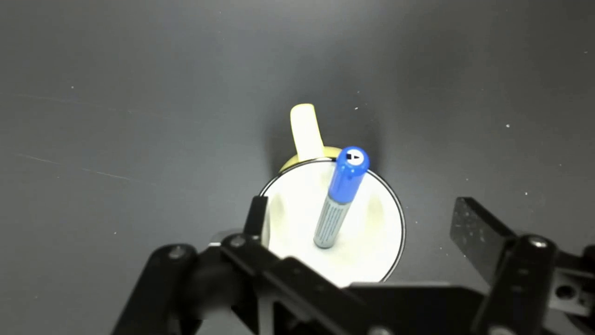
Give me the depth of the surface at [40, 273].
In camera coordinates, the surface at [40, 273] has a depth of 32.7 centimetres.

Locate a handle with one point.
[306, 130]

Check whether the camera can see a marker.
yes

